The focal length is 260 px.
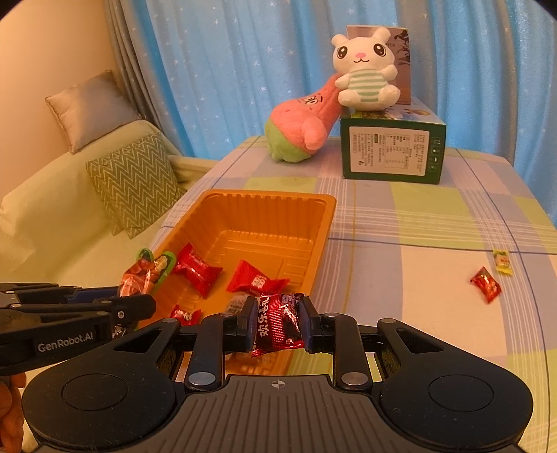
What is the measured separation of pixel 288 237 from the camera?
0.401 metres

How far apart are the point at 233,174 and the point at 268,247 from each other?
273mm

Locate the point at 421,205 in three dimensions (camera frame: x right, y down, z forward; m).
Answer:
(0.253, -0.063, 0.407)

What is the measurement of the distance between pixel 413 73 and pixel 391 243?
50.6cm

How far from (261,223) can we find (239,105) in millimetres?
810

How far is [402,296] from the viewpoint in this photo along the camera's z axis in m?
0.292

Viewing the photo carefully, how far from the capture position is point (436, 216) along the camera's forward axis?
381mm

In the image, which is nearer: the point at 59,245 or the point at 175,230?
the point at 175,230

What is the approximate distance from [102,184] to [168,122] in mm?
521

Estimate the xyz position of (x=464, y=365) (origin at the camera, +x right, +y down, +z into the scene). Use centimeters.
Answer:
(5.2, 3.5, 5.3)

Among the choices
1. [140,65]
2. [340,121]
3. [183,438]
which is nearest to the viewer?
[183,438]

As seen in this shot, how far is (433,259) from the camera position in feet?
1.051

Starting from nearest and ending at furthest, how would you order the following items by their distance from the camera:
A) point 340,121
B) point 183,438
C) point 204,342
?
point 183,438 → point 204,342 → point 340,121

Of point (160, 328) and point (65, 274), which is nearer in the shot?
point (160, 328)

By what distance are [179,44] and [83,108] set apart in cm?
58.5

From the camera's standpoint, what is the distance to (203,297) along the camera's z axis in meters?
0.338

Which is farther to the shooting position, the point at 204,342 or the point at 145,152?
the point at 145,152

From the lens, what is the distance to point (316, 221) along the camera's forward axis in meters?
0.372

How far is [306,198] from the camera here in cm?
36.2

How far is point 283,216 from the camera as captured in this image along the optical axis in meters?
0.388

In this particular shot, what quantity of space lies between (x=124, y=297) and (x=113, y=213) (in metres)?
1.133

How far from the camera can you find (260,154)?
25.72 inches

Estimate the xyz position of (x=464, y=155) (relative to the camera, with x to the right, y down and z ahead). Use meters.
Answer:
(0.493, -0.227, 0.532)
